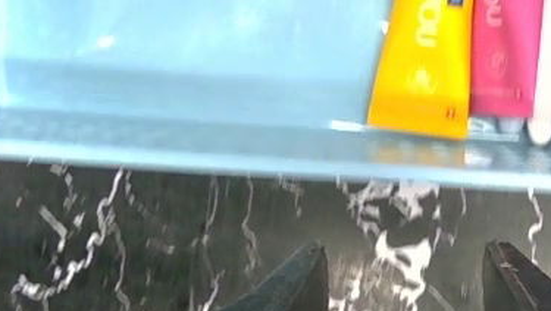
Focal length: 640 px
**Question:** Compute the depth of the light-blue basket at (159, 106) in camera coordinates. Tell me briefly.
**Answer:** 320 millimetres or so.

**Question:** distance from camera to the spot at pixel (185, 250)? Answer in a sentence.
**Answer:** It's roughly 327 millimetres from the lens.

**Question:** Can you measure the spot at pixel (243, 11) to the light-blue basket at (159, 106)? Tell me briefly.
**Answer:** About 60 millimetres apart.

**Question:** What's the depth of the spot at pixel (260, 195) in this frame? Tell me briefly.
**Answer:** 318 millimetres or so.

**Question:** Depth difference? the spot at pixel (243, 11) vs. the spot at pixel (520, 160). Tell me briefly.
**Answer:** By about 68 millimetres.

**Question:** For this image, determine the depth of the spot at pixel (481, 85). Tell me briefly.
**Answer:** About 276 millimetres.

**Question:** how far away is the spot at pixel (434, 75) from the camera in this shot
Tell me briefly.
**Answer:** Close to 276 millimetres.

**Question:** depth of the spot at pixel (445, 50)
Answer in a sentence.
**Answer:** Its depth is about 272 millimetres.

